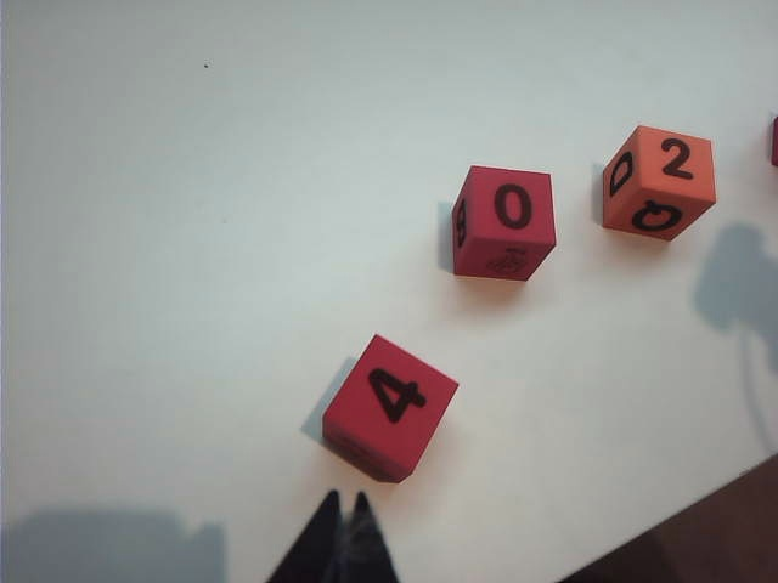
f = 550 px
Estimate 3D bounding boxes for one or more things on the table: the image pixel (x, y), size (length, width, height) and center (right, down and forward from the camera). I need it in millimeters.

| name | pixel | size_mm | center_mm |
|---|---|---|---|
| red cube | [384, 415] | [54, 50, 50] | [-2, 66, 292] |
| red cube | [503, 222] | [54, 52, 50] | [68, -39, 348] |
| orange cube | [659, 182] | [55, 52, 50] | [179, -71, 376] |

